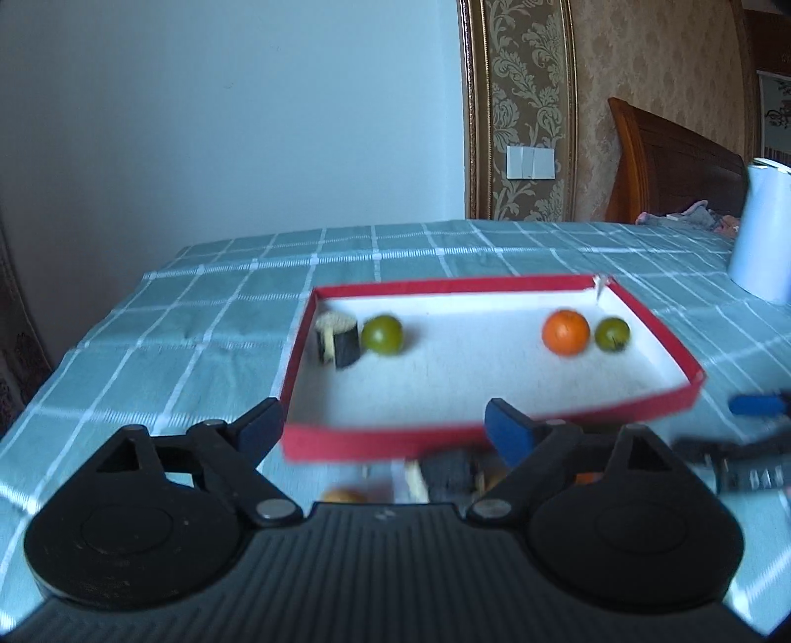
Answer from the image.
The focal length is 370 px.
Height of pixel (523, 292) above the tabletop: 2 cm
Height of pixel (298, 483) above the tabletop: 0 cm
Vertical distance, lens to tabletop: 18 cm
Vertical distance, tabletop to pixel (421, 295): 2 cm
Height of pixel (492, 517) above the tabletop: 12 cm
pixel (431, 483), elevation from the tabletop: 3 cm
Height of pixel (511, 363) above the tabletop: 0 cm
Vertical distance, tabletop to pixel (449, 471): 3 cm
